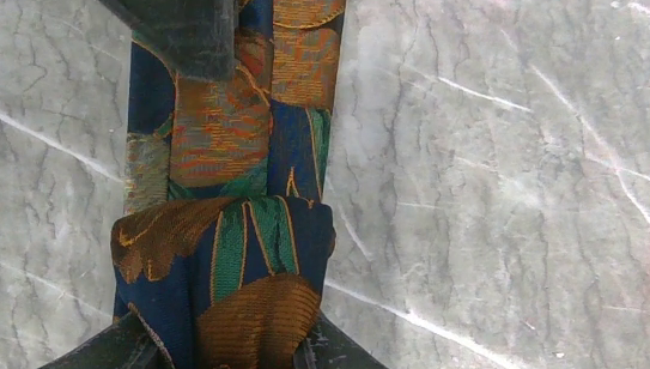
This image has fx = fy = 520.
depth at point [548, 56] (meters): 0.183
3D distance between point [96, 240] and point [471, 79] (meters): 0.132
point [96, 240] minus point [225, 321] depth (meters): 0.047
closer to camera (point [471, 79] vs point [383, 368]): point [383, 368]
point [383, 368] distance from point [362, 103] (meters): 0.107
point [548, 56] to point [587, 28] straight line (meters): 0.017
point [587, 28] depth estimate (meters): 0.186
